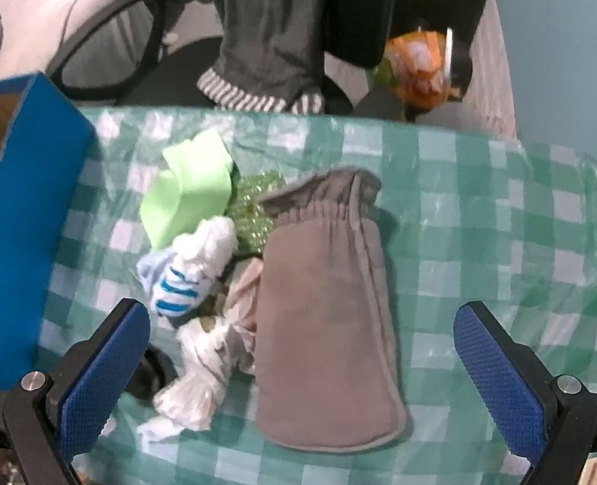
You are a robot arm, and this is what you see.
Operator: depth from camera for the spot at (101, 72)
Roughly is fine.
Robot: 0.99 metres
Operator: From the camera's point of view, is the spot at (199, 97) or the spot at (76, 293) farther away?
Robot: The spot at (199, 97)
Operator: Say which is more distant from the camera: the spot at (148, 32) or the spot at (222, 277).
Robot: The spot at (148, 32)
